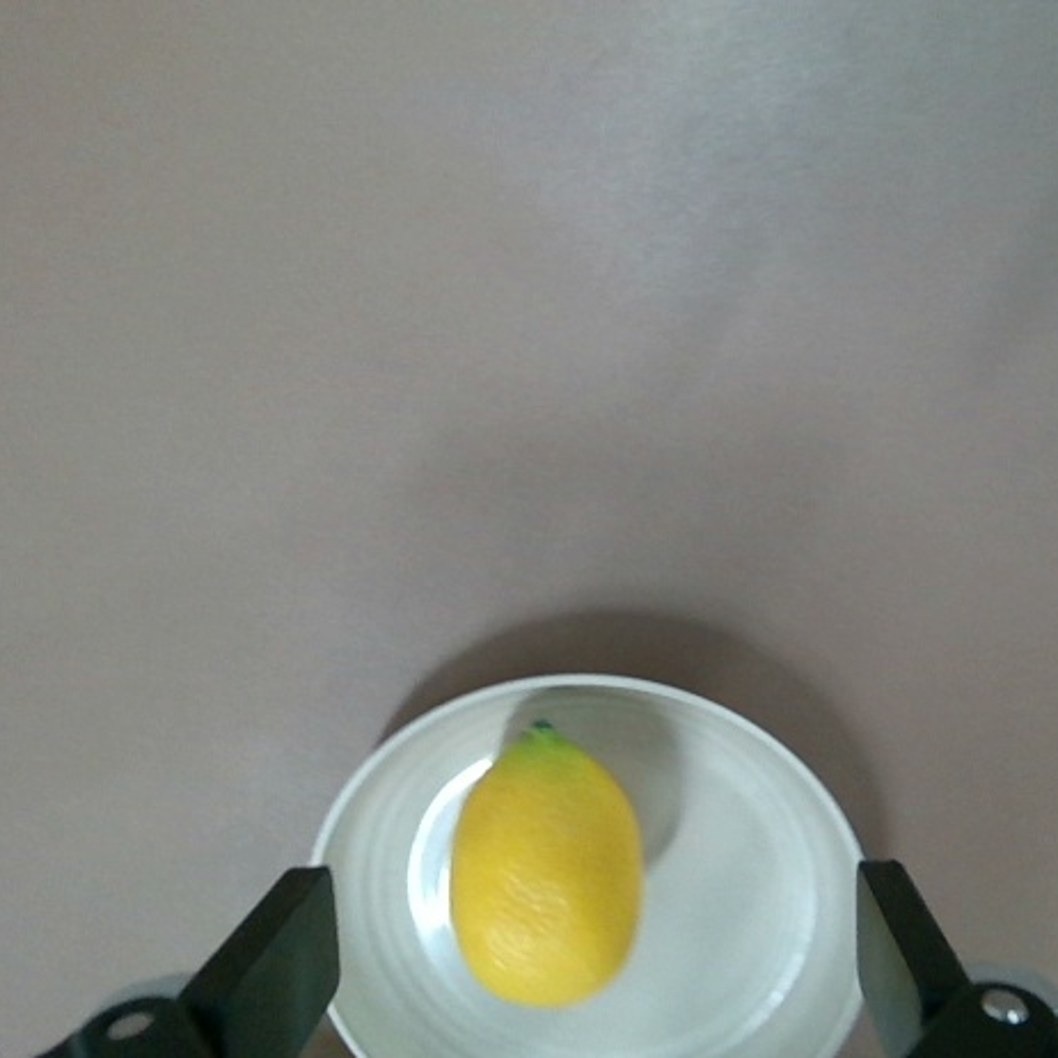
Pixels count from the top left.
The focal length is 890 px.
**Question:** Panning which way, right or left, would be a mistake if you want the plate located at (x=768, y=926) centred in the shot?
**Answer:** Left.

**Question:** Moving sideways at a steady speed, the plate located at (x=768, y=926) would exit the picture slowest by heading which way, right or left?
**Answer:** Left.

